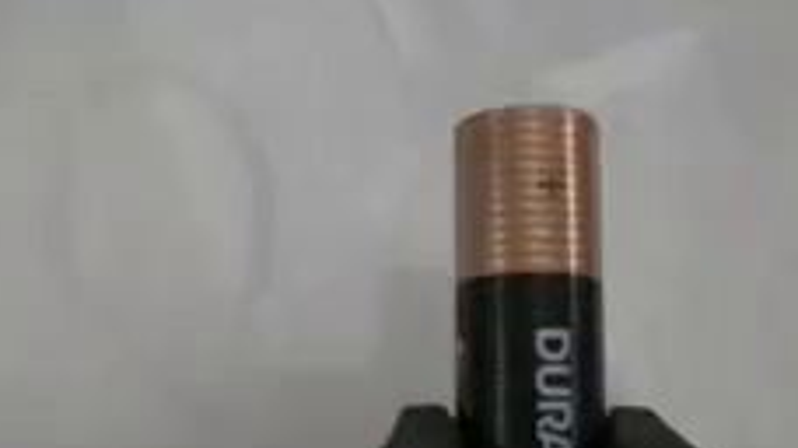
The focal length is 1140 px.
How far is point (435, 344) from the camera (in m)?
0.155
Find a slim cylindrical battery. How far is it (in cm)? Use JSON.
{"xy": [533, 362], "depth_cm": 9.9}
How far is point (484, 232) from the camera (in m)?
0.103
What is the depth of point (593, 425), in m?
0.099
